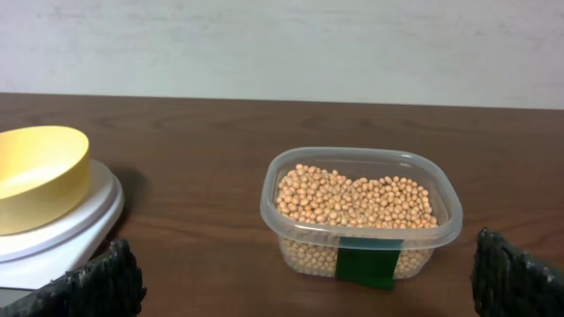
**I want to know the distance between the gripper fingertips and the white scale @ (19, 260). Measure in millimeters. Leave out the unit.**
298

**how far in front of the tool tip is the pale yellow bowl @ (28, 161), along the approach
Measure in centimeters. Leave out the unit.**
22.5

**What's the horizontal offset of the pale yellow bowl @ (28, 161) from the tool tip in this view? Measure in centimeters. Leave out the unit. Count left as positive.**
27.0

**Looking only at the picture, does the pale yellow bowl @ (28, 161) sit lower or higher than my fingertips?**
higher

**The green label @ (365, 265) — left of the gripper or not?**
no

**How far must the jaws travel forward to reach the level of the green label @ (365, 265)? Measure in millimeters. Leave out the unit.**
138

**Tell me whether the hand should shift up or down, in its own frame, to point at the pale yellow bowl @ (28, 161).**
down

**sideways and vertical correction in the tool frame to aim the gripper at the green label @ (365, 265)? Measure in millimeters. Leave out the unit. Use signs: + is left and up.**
[-53, -124]

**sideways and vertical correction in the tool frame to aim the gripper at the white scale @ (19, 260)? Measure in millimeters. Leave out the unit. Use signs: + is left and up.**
[232, -124]

